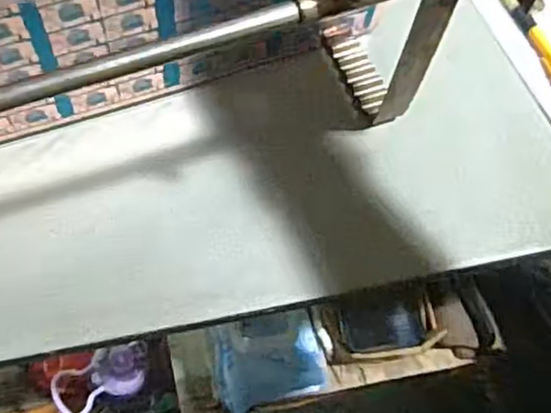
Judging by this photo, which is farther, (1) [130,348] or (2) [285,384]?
(1) [130,348]

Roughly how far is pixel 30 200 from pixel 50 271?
58 millimetres

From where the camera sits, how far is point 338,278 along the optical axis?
45.8cm

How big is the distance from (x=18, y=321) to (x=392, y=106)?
11.69 inches

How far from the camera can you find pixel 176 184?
1.547 feet

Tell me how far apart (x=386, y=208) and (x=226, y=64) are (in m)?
0.165

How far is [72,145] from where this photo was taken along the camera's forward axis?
47.6cm

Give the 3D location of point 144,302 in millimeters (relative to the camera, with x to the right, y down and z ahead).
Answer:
(-92, 67, 440)

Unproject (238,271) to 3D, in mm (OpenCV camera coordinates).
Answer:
(-28, 45, 453)

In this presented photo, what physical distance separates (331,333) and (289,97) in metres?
0.276

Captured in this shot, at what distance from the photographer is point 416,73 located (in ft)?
1.417

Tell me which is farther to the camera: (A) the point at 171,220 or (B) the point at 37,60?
(A) the point at 171,220

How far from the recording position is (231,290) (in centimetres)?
45.1

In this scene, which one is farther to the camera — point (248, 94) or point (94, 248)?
point (248, 94)

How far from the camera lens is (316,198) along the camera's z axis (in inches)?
18.76

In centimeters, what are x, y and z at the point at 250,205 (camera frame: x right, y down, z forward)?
(-2.0, -0.1, 46.8)

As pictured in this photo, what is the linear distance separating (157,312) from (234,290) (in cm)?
5.5

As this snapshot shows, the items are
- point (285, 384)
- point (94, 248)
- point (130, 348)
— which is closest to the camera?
point (94, 248)

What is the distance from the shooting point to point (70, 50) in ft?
1.319

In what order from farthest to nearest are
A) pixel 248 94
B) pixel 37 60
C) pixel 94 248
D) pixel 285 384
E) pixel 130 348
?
pixel 130 348
pixel 285 384
pixel 248 94
pixel 94 248
pixel 37 60

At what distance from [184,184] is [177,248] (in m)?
0.049

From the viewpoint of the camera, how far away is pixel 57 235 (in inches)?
17.40

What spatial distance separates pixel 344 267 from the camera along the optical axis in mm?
461
